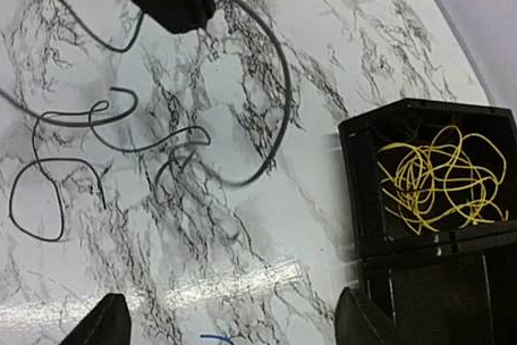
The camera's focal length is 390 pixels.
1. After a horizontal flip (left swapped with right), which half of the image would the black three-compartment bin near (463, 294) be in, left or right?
left
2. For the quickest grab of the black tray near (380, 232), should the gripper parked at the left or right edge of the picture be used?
right
